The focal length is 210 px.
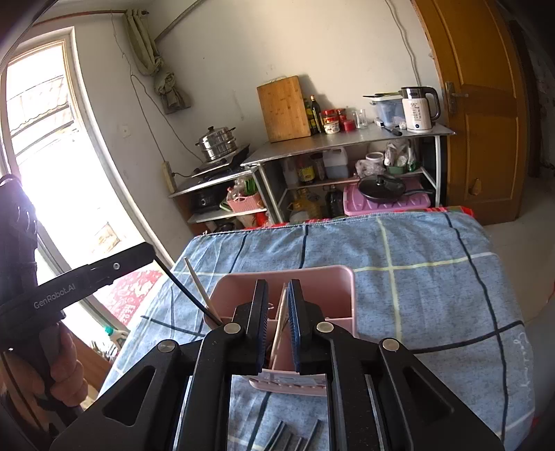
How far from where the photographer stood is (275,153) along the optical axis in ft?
3.806

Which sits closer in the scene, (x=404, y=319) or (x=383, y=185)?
(x=404, y=319)

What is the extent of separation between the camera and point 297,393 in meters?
0.217

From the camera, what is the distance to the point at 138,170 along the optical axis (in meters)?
1.189

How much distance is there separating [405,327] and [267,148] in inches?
52.00

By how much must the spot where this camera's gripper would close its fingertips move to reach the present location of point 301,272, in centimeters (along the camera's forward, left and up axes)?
(8.3, -2.5, -0.4)

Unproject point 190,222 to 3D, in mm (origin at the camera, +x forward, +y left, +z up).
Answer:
(1585, 668, 81)

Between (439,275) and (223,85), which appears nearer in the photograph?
(439,275)

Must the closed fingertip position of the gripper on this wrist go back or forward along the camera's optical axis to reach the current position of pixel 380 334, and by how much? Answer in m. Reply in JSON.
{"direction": "forward", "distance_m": 0.117}

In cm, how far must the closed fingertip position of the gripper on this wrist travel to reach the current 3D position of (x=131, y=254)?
12.1

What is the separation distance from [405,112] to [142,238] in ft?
5.943

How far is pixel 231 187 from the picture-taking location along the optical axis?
55.67 inches

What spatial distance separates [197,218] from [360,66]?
1.612 meters

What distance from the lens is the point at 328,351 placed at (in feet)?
0.230

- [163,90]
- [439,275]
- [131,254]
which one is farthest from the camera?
[163,90]

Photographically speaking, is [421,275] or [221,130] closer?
[421,275]

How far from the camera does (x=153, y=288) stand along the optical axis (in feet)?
5.514

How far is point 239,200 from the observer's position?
4.348 ft

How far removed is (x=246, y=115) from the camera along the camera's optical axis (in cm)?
142.6

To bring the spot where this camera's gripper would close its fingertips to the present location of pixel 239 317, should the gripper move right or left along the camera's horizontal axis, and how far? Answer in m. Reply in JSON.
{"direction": "left", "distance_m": 0.018}

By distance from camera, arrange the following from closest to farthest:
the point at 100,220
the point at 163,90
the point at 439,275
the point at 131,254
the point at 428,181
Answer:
1. the point at 131,254
2. the point at 439,275
3. the point at 428,181
4. the point at 163,90
5. the point at 100,220

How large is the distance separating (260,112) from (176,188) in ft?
2.767

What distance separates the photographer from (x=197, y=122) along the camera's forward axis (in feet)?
5.004

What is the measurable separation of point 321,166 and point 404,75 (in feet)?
3.044

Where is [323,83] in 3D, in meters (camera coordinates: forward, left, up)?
(1.149, -0.314, 1.001)

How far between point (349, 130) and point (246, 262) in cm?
112.5

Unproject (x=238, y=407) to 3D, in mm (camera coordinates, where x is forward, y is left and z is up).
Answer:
(217, 52, -239)
